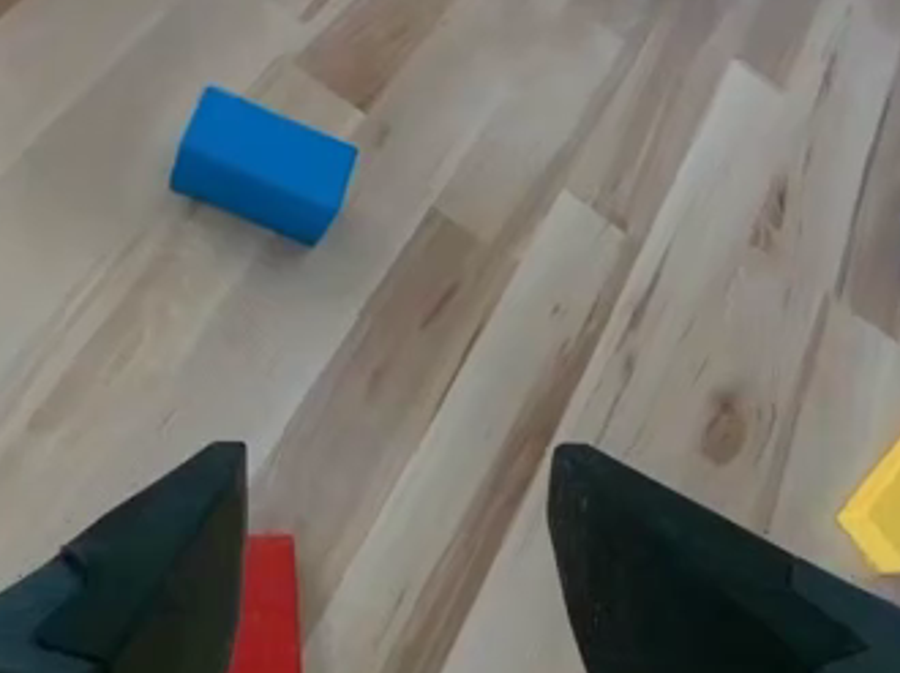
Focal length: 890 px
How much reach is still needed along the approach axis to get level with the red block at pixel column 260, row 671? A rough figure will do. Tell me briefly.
That'd be 0.12 m.
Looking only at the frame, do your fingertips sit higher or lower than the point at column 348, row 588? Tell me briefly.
In the frame, the fingertips appear higher than the point at column 348, row 588.
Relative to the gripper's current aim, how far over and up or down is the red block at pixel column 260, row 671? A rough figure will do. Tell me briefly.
Roughly 0.03 m left and 0.13 m down.
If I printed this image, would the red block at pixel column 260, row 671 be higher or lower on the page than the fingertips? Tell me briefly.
The red block at pixel column 260, row 671 is lower in the image.
